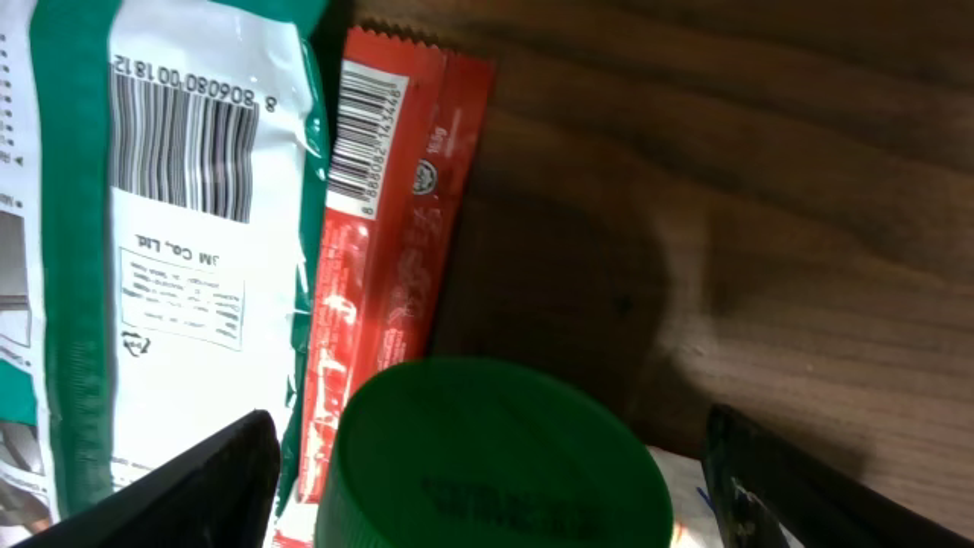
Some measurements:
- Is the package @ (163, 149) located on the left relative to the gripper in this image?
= Yes.
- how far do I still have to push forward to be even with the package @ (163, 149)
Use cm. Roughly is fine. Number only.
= 4
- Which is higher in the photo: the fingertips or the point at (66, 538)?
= The fingertips.
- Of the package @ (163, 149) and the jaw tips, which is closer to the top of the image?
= The package @ (163, 149).
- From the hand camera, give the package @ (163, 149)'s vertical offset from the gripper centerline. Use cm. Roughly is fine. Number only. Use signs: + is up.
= +5
